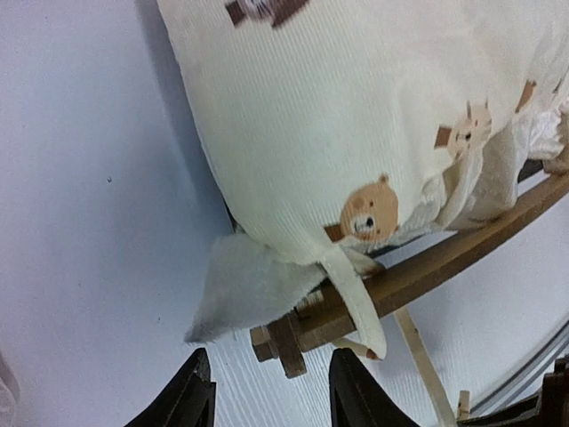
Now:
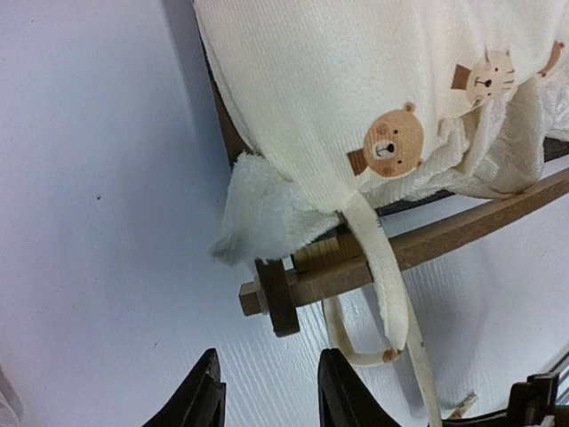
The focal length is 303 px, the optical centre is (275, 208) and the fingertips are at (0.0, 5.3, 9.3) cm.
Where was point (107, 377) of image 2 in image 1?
[109, 357]
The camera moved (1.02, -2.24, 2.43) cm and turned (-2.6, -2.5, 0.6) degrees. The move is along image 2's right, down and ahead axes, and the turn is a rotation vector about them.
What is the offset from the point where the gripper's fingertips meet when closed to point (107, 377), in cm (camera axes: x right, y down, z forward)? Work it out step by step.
Same point in image 1: (109, 357)
Lens distortion: too large to triangulate
Estimated depth ~ 18.7 cm
Right of the camera ~ -13.3 cm
Down from the camera ~ 13.3 cm
From the fingertips = (right, down, depth) - fingertips = (-13.3, 13.3, 18.7) - (0.0, 5.3, 9.3) = (-13.3, 8.0, 9.4) cm
Between the fingers? no
